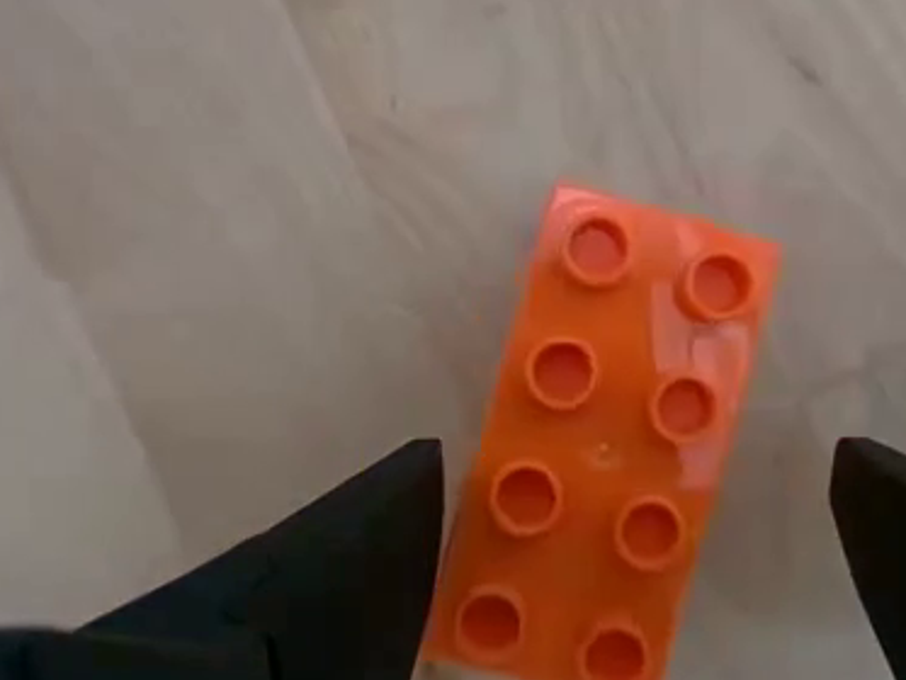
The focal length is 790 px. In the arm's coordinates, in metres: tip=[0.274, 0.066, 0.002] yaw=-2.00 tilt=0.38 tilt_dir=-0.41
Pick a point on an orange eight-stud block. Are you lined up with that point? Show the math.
Orange eight-stud block: pixel (623, 477)
Where the gripper would land: (636, 469)
Gap right in the picture ≈ -0.003 m
Gap up in the picture ≈ 0.001 m
Picture right, in the arm's axes = (cos(yaw), sin(yaw)) = (cos(-2.00), sin(-2.00)) = (-0.416, -0.909)
Picture up, in the arm's axes = (-sin(yaw), cos(yaw)) = (0.909, -0.416)
Move = gap right × picture right + gap up × picture up = -0.003 × (-0.416, -0.909) + 0.001 × (0.909, -0.416) = (0.002, 0.002) m
Goal = tip + move = (0.274, 0.066) + (0.002, 0.002) = (0.276, 0.068) m
Distance to move = √(0.002² + 0.002²) = 0.003 m
Lined up (within 0.02 m)? 0.003 < 0.02, so yes
